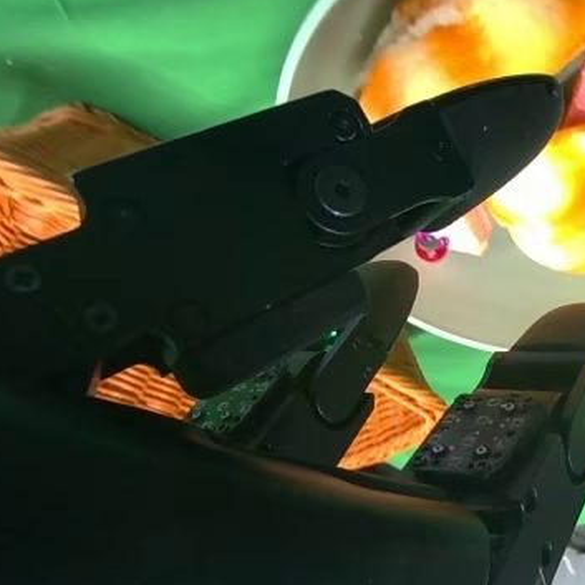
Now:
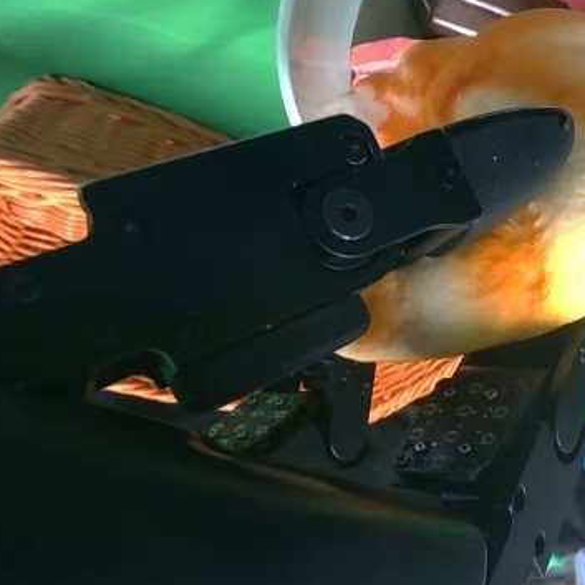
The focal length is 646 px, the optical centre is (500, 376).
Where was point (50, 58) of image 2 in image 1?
[86, 89]
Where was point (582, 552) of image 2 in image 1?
out of view
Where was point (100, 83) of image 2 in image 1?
[125, 119]
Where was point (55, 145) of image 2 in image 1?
[67, 161]
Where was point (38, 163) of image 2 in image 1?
[46, 173]
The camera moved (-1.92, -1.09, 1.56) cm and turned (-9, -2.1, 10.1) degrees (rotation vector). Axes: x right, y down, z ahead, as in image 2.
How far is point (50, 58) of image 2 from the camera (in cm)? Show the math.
In image 1: (86, 89)
Lens distortion: too large to triangulate
Depth ≈ 27.8 cm
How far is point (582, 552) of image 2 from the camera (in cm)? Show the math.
In image 1: out of view, so can't triangulate
Depth ≈ 119.6 cm
